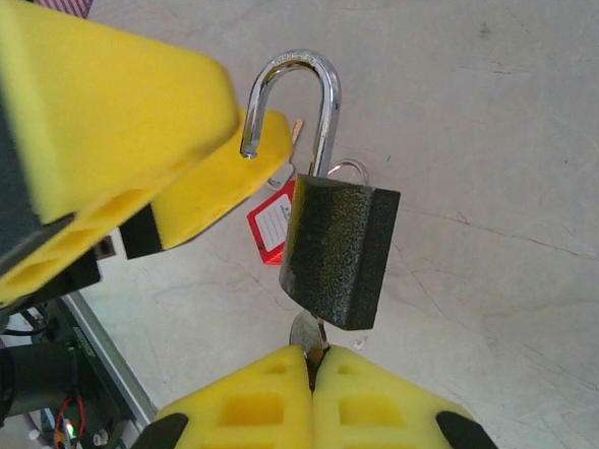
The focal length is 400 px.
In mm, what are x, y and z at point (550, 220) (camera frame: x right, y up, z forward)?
(118, 2, 185)

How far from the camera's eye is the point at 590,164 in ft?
0.58

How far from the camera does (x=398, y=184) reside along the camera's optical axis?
232 millimetres

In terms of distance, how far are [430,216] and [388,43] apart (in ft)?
0.37

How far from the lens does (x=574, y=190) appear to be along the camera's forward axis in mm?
180

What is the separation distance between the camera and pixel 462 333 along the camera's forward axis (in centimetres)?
20.2

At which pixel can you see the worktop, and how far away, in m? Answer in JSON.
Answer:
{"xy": [513, 128], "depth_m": 0.198}

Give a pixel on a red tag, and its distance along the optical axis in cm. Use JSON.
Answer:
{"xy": [272, 222], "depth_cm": 25.9}

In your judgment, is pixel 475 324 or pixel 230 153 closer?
pixel 230 153

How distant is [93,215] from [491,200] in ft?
0.62

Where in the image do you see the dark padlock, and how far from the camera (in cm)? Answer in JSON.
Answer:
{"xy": [341, 249], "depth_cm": 7.8}

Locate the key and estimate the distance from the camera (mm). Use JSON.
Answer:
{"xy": [307, 333], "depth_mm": 90}

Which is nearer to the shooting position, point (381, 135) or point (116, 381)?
point (381, 135)

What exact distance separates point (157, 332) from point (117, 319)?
65mm

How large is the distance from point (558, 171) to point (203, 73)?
179mm

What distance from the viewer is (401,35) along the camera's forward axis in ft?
0.79

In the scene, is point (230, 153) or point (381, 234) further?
point (230, 153)

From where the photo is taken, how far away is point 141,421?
34.9cm

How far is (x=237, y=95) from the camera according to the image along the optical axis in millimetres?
321

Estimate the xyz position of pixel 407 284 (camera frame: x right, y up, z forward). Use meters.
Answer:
(0.060, -0.034, 0.222)

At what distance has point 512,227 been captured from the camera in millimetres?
194
